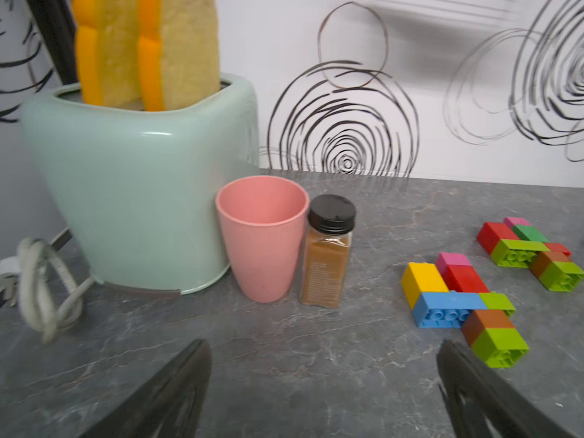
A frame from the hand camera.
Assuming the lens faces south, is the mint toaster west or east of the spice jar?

east

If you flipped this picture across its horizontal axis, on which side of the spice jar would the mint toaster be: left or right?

left

